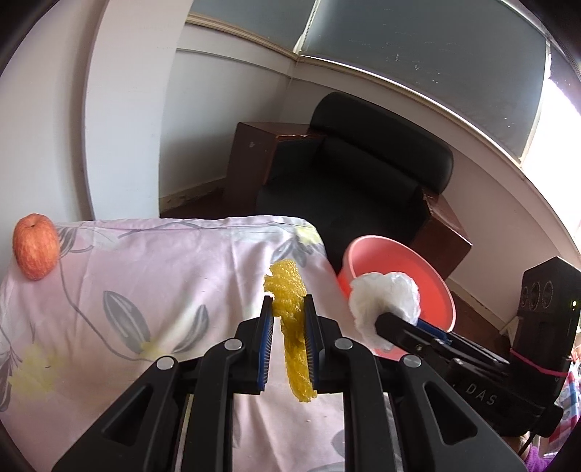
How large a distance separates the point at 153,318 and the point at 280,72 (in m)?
1.455

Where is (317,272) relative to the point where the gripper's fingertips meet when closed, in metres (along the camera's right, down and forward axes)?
(0.041, 0.002, 0.182)

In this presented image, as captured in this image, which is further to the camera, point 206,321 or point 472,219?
point 472,219

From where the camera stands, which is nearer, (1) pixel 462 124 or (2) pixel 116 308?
(2) pixel 116 308

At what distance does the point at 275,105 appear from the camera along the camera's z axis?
4.276ft

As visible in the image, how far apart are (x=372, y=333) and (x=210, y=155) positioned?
49.48 inches

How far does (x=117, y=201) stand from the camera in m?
0.578

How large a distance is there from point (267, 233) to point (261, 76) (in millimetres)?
1196

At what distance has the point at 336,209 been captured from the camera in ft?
2.672

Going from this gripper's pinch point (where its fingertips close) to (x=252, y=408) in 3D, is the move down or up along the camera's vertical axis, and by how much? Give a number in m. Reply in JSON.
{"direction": "down", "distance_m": 0.112}

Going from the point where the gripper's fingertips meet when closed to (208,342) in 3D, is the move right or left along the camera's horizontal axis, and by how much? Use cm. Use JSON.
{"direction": "left", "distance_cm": 8.0}

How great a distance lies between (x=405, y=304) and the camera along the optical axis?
0.140 meters

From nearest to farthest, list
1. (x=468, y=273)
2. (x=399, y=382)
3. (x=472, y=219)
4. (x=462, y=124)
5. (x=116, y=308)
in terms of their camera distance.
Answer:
(x=399, y=382), (x=116, y=308), (x=462, y=124), (x=472, y=219), (x=468, y=273)

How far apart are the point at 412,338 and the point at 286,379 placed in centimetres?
13.4

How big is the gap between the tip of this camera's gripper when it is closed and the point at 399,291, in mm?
81

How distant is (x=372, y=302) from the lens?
14.9cm

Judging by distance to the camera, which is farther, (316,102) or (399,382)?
(316,102)

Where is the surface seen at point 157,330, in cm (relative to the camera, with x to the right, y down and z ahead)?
(-13.3, 8.5, 18.6)

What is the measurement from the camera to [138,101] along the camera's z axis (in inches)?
17.22

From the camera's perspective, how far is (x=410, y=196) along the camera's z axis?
935 millimetres

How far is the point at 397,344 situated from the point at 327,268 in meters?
0.196

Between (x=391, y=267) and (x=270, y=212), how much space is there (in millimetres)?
459

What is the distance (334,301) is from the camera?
0.279 metres

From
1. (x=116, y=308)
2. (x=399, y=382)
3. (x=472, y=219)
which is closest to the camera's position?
(x=399, y=382)

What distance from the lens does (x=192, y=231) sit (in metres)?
0.290

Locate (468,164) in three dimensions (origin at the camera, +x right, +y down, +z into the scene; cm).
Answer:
(101.6, -46.4, 89.7)

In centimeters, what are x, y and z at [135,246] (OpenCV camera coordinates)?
(-20.4, 0.0, 24.6)
